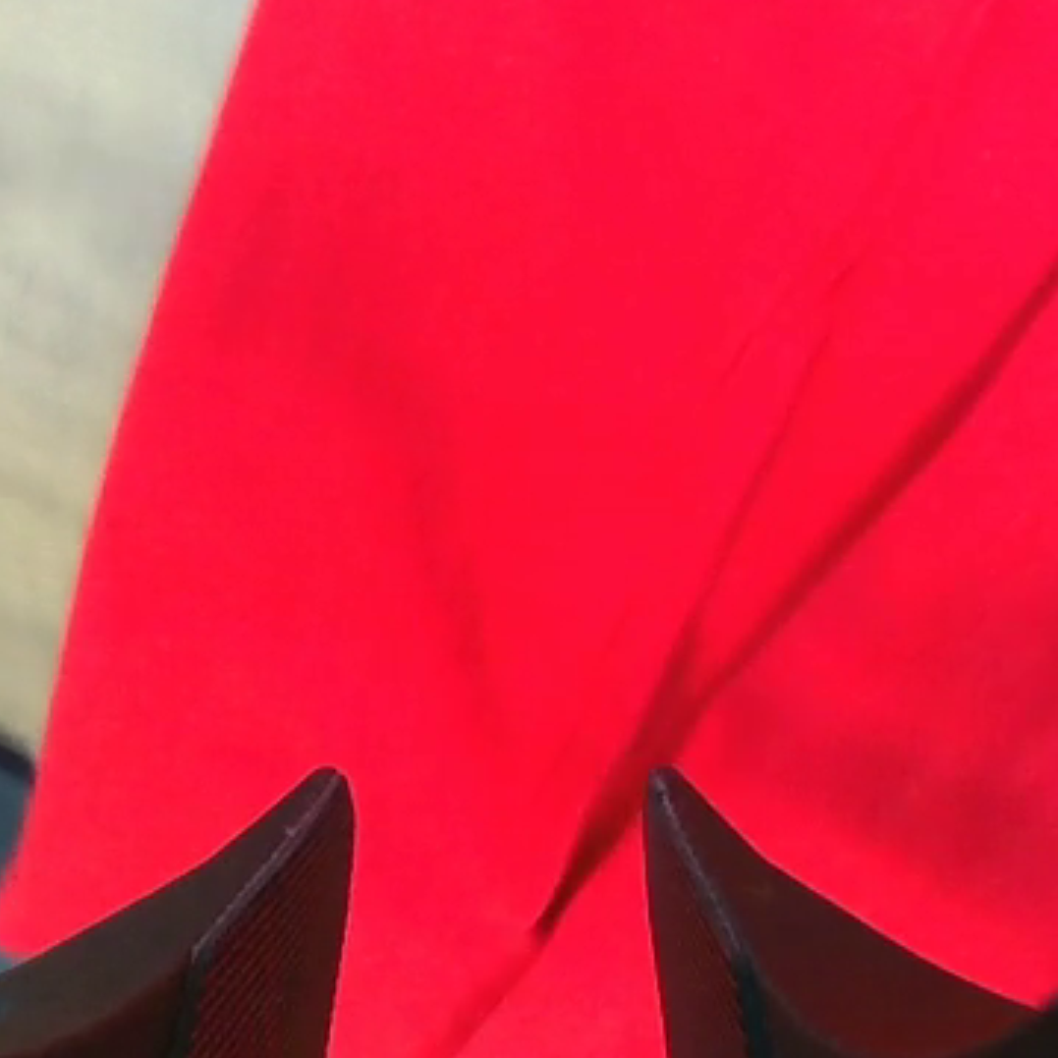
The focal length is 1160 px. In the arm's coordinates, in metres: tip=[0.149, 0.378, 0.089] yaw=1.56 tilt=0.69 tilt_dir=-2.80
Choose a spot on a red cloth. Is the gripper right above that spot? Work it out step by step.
Red cloth: pixel (873, 381)
Going straight down, the gripper lands at: (609, 667)
Offset right in the image ≈ 0.044 m
Offset up in the image ≈ 0.050 m
Image right, in the arm's axes = (cos(yaw), sin(yaw)) = (cos(1.56), sin(1.56)) = (0.011, 1.000)
Image up, in the arm's axes = (-sin(yaw), cos(yaw)) = (-1.000, 0.011)
Move = offset right × image right + offset up × image up = 0.044 × (0.011, 1.000) + 0.050 × (-1.000, 0.011) = (-0.050, 0.045) m
New position = tip + move = (0.149, 0.378) + (-0.050, 0.045) = (0.099, 0.423) m
Distance to move = √((-0.050)² + 0.045²) = 0.067 m
Lined up (within 0.02 m)? 0.067 ≥ 0.02, so no
